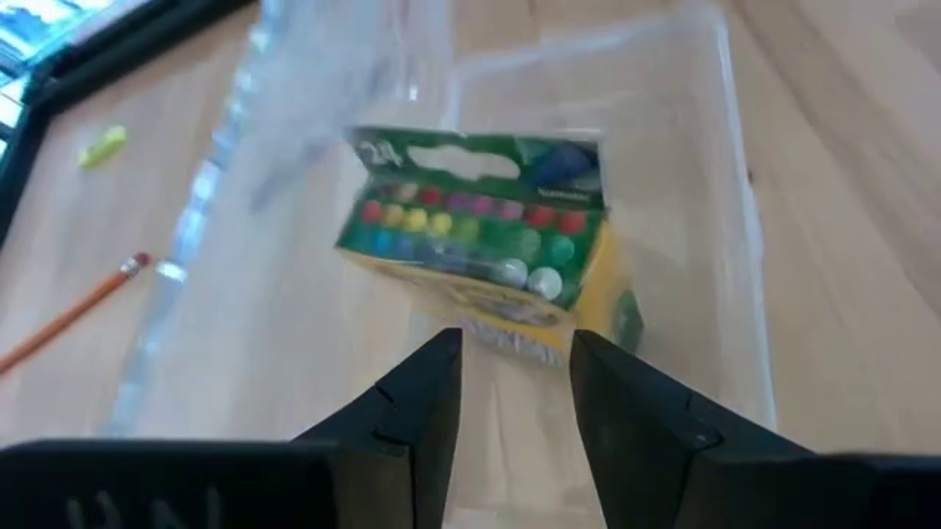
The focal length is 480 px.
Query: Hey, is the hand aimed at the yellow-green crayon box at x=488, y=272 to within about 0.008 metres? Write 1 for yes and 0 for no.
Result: 0
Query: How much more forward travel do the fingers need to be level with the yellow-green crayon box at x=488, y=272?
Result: About 6 millimetres.
